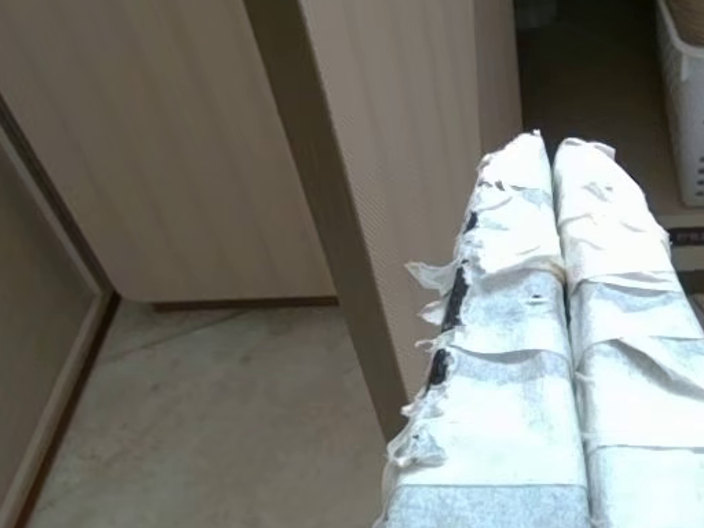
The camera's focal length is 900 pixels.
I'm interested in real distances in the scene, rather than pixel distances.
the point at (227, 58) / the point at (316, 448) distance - 37.5 cm.
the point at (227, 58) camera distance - 72.4 cm.
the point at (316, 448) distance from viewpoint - 87.2 cm.
